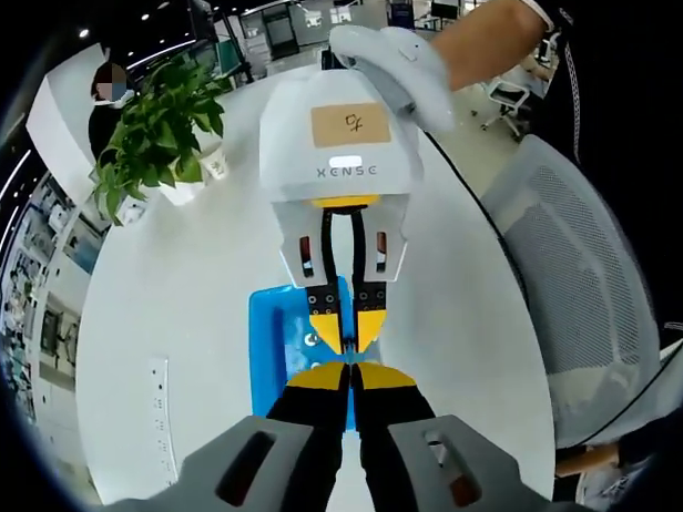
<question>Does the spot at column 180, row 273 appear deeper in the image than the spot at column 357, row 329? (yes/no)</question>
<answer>yes</answer>
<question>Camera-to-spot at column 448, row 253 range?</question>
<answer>It's 31.5 centimeters away.</answer>
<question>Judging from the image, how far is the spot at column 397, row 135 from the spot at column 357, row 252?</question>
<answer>Close to 9.9 centimeters.</answer>
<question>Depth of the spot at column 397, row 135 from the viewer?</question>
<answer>Somewhere near 6.9 centimeters.</answer>
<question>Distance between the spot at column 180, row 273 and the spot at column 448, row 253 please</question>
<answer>About 48.3 centimeters, straight-line.</answer>
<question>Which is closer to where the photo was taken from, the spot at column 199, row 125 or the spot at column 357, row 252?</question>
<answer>The nearer one is the spot at column 357, row 252.</answer>
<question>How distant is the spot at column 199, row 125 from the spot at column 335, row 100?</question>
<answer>I'd say 50.2 centimeters.</answer>
